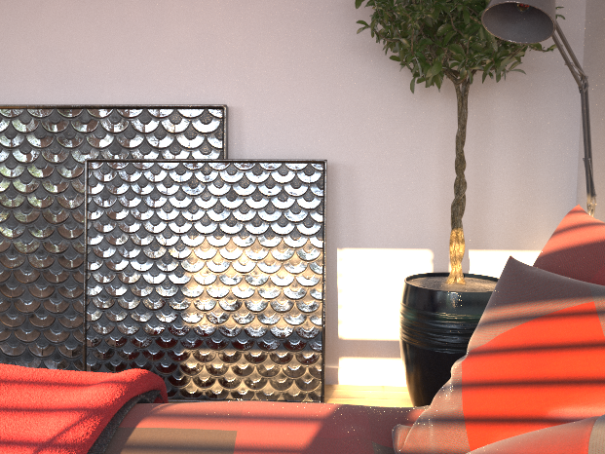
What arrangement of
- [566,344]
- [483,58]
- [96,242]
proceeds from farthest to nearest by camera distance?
1. [96,242]
2. [483,58]
3. [566,344]

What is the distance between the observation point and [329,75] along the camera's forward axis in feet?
12.2

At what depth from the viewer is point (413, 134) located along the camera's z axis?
3.76 meters

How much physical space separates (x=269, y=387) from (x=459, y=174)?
1.17 m

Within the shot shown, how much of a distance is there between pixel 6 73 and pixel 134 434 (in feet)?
8.07

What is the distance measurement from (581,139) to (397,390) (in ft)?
4.34

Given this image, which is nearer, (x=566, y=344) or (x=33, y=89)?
(x=566, y=344)

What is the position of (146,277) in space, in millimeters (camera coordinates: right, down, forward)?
(-660, 213, 3612)

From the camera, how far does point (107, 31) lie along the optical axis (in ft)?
12.1

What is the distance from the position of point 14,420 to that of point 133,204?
1.95 meters

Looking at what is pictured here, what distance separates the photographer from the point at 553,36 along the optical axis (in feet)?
8.46

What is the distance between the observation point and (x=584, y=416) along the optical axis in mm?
1478

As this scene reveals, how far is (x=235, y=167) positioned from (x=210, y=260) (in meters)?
0.41

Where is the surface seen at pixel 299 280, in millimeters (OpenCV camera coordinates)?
(-14, 222, 3616)

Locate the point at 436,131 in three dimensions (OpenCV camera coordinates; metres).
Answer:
(0.57, -0.41, 3.76)

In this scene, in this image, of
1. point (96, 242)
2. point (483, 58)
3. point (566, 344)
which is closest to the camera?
point (566, 344)

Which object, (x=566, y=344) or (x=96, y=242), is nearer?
(x=566, y=344)

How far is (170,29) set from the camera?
370 cm

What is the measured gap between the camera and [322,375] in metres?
3.61

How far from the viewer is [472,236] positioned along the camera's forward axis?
3823 mm

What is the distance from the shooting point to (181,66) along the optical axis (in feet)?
12.2

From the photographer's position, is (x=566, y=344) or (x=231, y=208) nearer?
(x=566, y=344)

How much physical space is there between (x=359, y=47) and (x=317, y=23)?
21 cm
